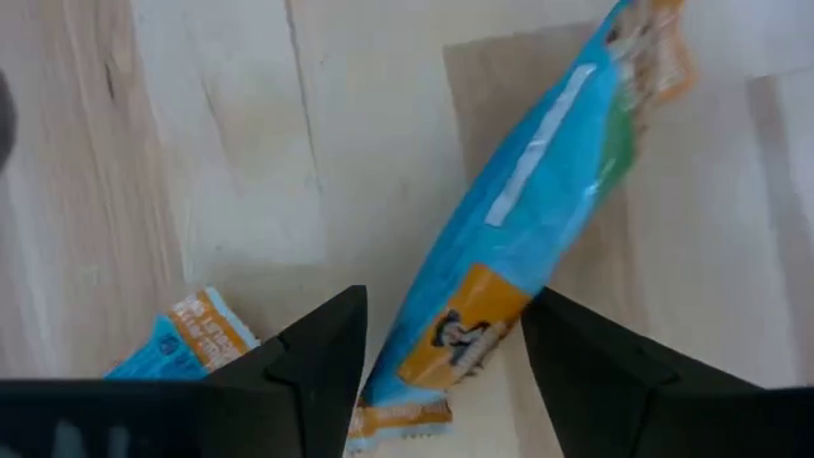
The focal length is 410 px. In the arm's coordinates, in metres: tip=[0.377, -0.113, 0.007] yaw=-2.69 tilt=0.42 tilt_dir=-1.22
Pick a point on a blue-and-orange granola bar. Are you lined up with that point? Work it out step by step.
Blue-and-orange granola bar: at (534, 202)
Spot straight below the gripper: (448, 305)
Offset right in the picture ~ 0.017 m
Offset up in the picture ~ 0.024 m
Picture right, in the arm's axes = (cos(yaw), sin(yaw)) = (cos(-2.69), sin(-2.69)) = (-0.900, -0.436)
Picture up, in the arm's axes = (-sin(yaw), cos(yaw)) = (0.436, -0.900)
Move = offset right * picture right + offset up * picture up = 0.017 * (-0.900, -0.436) + 0.024 * (0.436, -0.900) = (-0.005, -0.029) m
Goal = tip + move = (0.377, -0.113) + (-0.005, -0.029) = (0.372, -0.142) m
Length of the move = sqrt((-0.005)**2 + (-0.029)**2) = 0.029 m
Lined up (within 0.02 m)? 0.029 >= 0.02, so no
